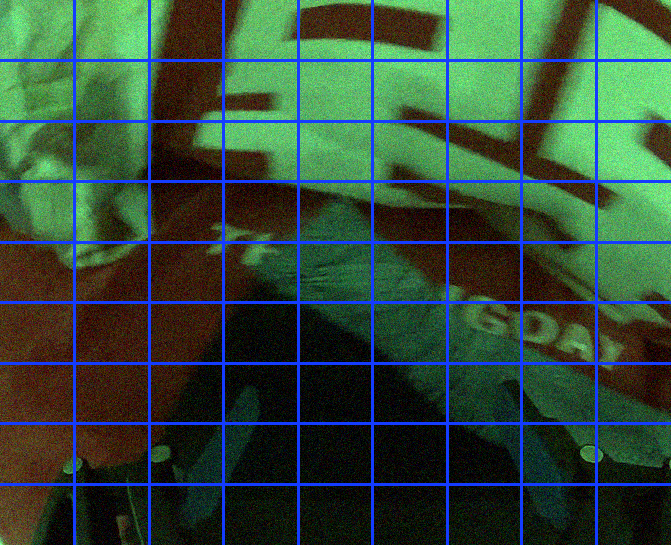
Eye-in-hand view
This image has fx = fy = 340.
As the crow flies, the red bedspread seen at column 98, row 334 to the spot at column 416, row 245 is 20 centimeters.
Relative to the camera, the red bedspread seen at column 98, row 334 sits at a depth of 17 centimeters.
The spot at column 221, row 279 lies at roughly 19 centimeters from the camera.
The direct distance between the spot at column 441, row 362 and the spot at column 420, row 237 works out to 8 centimeters.
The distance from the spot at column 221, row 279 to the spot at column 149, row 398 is 8 centimeters.
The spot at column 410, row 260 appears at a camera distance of 19 centimeters.
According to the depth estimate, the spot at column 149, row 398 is 15 centimeters from the camera.
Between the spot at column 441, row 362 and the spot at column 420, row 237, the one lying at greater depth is the spot at column 420, row 237.
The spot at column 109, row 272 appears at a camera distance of 18 centimeters.
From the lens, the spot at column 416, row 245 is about 20 centimeters away.
